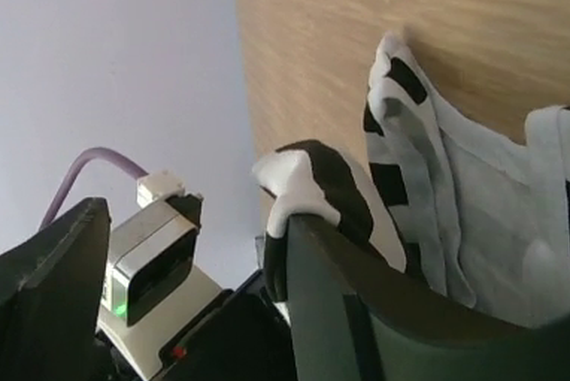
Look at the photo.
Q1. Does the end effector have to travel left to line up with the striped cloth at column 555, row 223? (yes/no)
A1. No.

